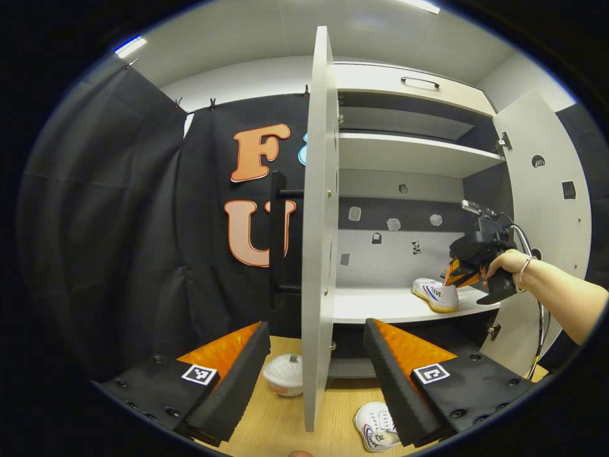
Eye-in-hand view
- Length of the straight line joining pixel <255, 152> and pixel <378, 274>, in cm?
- 83.2 cm.
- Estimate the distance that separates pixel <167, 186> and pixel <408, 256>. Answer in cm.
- 123.3 cm.
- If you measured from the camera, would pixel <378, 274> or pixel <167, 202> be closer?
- Pixel <378, 274>.
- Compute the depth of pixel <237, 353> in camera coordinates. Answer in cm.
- 9.5 cm.
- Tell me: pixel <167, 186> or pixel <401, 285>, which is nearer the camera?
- Pixel <401, 285>.
